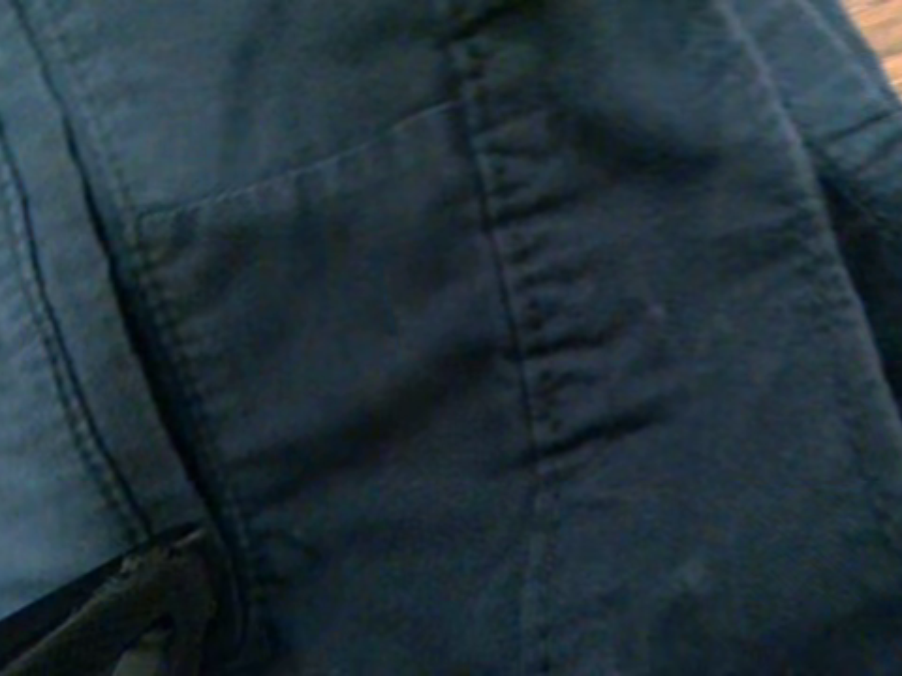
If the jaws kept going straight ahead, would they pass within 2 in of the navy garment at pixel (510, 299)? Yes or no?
Yes
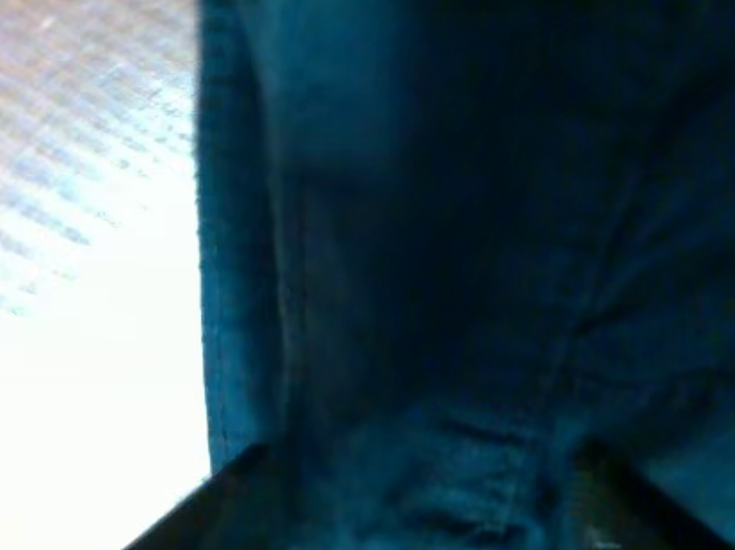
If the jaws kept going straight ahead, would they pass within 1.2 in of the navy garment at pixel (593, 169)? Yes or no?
No
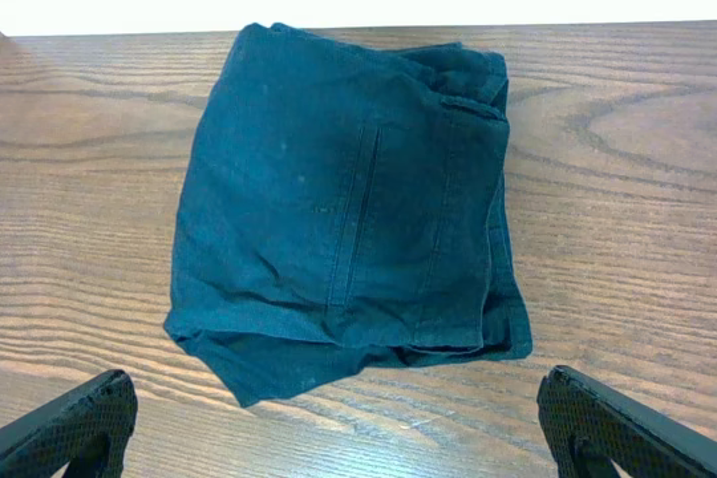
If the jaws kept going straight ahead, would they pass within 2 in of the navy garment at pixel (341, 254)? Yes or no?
No
